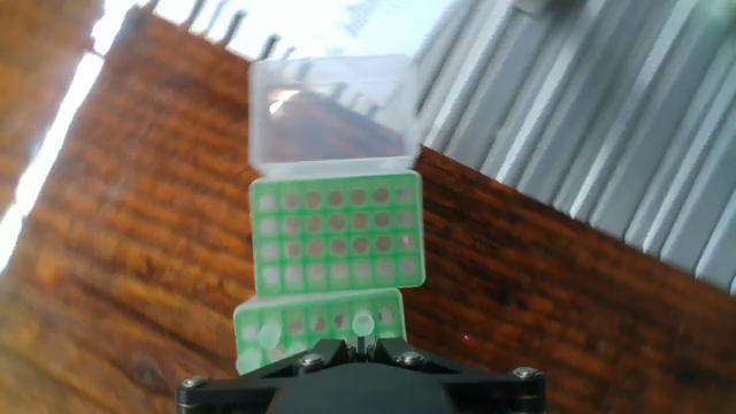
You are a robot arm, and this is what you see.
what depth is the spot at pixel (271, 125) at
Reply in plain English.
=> Close to 512 millimeters.
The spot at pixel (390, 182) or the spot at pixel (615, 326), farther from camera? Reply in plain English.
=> The spot at pixel (615, 326).
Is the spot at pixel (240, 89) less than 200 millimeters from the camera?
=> No.
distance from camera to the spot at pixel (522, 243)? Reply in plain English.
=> I'd estimate 516 millimeters.
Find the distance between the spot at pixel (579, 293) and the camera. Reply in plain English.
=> About 518 millimeters from the camera.
